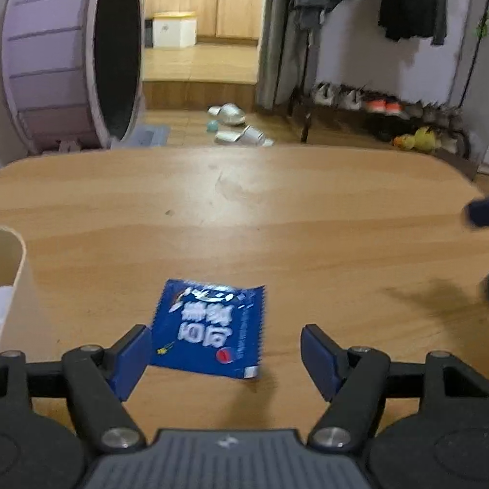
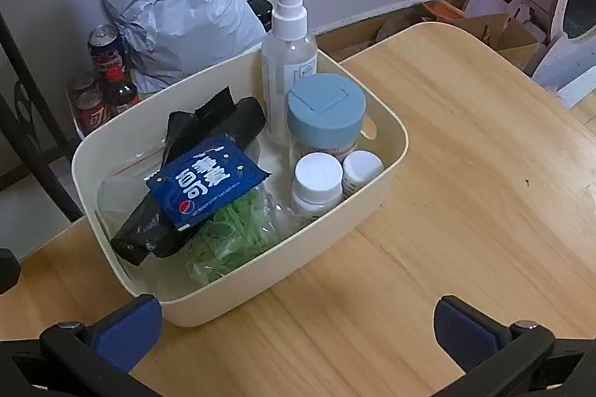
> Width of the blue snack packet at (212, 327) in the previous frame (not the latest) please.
approx. 2.4 in
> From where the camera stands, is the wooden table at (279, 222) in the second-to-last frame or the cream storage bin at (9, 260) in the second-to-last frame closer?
the cream storage bin
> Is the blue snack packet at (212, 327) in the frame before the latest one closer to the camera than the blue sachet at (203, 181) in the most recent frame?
yep
